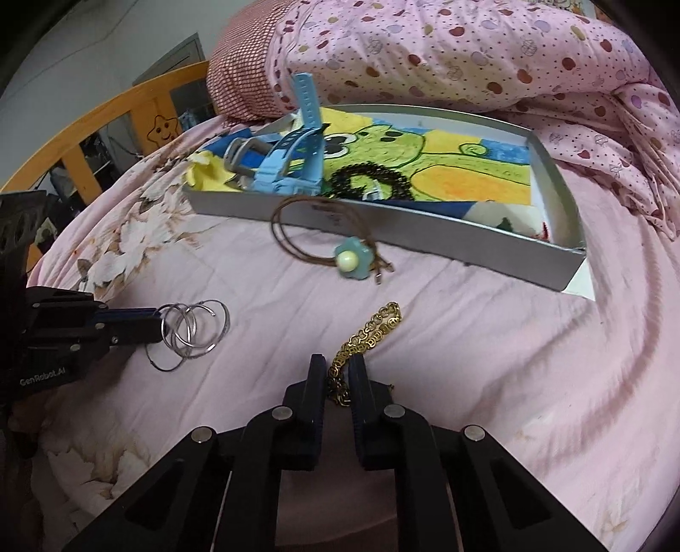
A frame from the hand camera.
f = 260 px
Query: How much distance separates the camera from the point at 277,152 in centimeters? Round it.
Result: Approx. 17 centimeters
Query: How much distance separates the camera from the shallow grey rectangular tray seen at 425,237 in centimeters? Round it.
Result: Approx. 14 centimeters
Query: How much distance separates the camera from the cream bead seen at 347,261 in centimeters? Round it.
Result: Approx. 14 centimeters
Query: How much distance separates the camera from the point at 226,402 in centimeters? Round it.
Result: Approx. 12 centimeters
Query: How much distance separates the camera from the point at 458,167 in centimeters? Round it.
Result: Approx. 22 centimeters
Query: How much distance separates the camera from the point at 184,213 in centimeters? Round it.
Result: Approx. 25 centimeters
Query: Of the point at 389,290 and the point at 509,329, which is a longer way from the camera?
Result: The point at 389,290
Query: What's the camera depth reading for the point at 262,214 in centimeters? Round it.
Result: Approx. 19 centimeters
